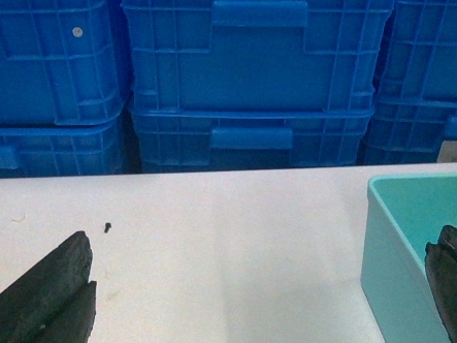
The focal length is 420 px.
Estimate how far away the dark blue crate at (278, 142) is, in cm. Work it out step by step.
Real size ≈ 29.0 cm
Edge pixels: (139, 141), (358, 143)
Size in pixels = √((358 - 139)² + (143 - 141)²) = 219 px
Distance from the camera = focal length · real size / size in pixels = 420 · 29.0 / 219 = 55.6 cm
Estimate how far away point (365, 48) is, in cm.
49.5
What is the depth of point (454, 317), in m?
0.094
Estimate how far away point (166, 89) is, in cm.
51.7
